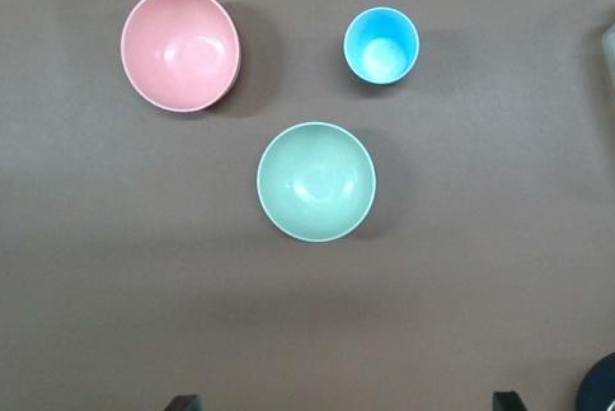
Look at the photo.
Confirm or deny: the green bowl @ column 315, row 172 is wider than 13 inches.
No
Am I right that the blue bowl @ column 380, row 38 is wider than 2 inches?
Yes
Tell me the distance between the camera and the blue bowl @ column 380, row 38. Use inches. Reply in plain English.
From the viewpoint of this photo, the blue bowl @ column 380, row 38 is 22.6 inches away.
